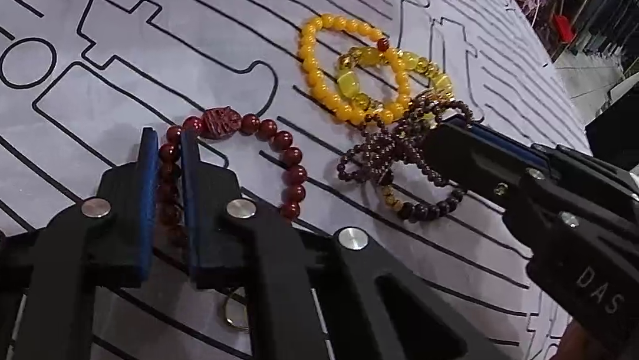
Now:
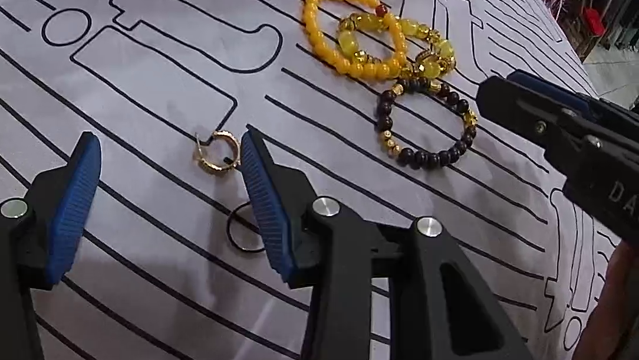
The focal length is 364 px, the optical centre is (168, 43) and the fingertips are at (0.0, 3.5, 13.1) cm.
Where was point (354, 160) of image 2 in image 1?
[354, 221]
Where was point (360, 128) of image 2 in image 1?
[362, 183]
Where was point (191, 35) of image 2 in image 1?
[173, 75]
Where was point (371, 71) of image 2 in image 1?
[374, 117]
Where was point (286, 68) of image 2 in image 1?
[282, 116]
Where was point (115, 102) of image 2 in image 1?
[88, 165]
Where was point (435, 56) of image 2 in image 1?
[435, 94]
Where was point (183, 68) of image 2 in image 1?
[164, 120]
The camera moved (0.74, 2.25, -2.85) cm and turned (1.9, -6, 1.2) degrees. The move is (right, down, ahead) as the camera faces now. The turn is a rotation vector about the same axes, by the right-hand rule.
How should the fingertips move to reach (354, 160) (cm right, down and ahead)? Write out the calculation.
In image 1: (354, 221)
Lens distortion: too large to triangulate
Depth by eye ≈ 13.7 cm
Right of the camera ≈ 8.1 cm
Down from the camera ≈ 5.1 cm
Offset = (right, down, depth) − fingertips = (8.1, 5.1, 13.7) − (0.0, 3.5, 13.1) = (8.1, 1.6, 0.6) cm
Between the fingers? no
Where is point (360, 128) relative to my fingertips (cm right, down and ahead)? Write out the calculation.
In image 1: (362, 183)
Lens distortion: too large to triangulate
Depth by eye ≈ 14.8 cm
Right of the camera ≈ 8.9 cm
Down from the camera ≈ 3.9 cm
Offset = (right, down, depth) − fingertips = (8.9, 3.9, 14.8) − (0.0, 3.5, 13.1) = (8.9, 0.4, 1.7) cm
Between the fingers? no
